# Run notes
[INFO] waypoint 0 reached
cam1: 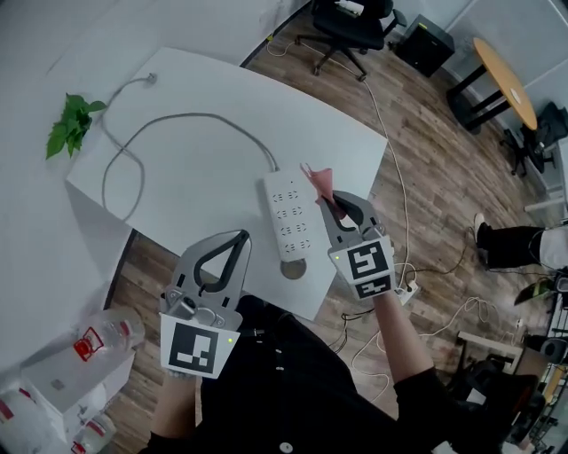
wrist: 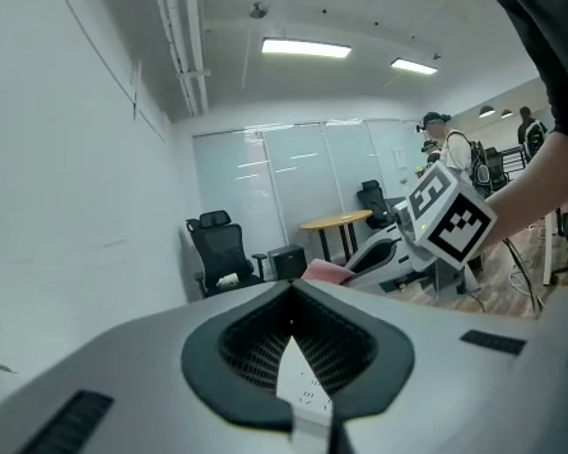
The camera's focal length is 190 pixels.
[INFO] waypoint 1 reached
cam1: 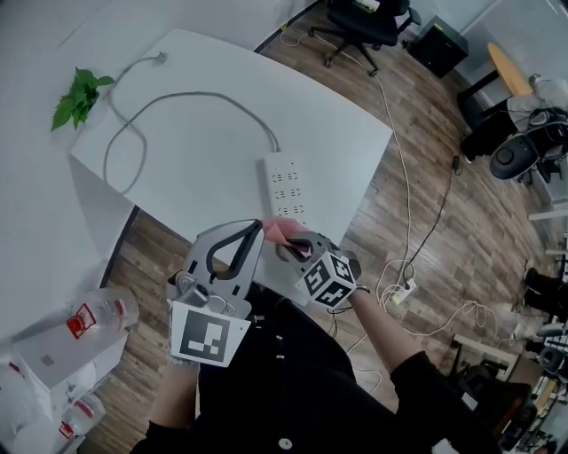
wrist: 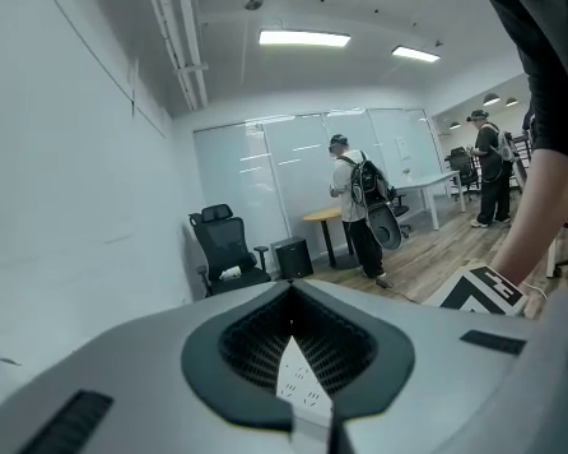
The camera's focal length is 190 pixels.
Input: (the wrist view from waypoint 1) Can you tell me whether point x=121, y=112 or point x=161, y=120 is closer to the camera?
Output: The nearer one is point x=121, y=112.
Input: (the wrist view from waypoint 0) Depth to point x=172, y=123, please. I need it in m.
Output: Around 2.49 m.
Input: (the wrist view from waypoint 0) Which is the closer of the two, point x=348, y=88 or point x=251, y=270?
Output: Point x=251, y=270 sits closer.
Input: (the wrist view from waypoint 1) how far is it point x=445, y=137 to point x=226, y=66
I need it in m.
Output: My estimate is 5.50 m.
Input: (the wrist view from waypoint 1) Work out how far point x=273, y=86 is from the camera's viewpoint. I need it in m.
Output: About 2.78 m from the camera.
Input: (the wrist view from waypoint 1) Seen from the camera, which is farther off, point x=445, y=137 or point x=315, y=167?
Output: Looks like point x=445, y=137.
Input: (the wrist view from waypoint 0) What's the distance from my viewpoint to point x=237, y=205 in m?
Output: It's 2.89 m away.
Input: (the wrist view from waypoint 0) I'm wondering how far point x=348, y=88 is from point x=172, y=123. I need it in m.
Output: Around 3.50 m.
